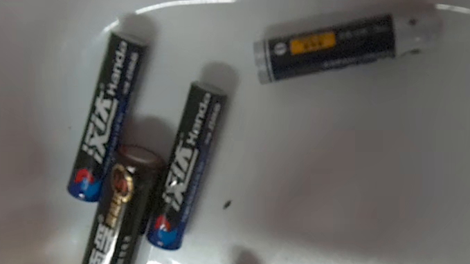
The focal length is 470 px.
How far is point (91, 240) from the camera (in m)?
0.12
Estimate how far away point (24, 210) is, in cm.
12.3
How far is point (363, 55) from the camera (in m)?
0.11
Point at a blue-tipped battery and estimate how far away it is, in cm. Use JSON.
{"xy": [125, 54], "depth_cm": 11.5}
